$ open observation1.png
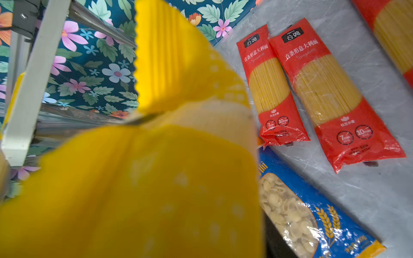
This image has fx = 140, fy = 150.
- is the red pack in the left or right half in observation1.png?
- Right
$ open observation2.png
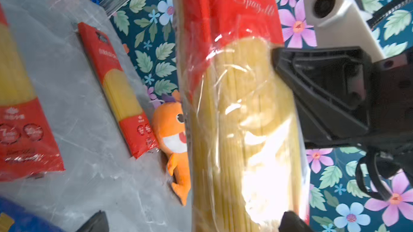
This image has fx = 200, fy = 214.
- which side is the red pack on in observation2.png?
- Left
